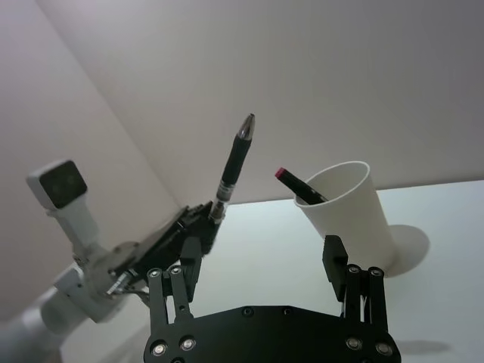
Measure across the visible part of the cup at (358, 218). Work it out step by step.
Physical size: about 6.9 cm
Opposite edges: (318, 232), (381, 211)
Apparent size = sqrt((381 - 318)^2 + (232 - 211)^2) = 66 px
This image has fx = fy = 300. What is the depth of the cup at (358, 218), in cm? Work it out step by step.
Distance from the camera = focal length * physical size / apparent size = 300 * 6.9 / 66 = 31.4 cm
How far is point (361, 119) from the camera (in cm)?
44.2
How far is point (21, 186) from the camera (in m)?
0.79
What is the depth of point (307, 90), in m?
0.47
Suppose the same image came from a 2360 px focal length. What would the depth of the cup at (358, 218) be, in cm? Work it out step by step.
Distance from the camera = focal length * physical size / apparent size = 2360 * 6.9 / 66 = 246.7 cm
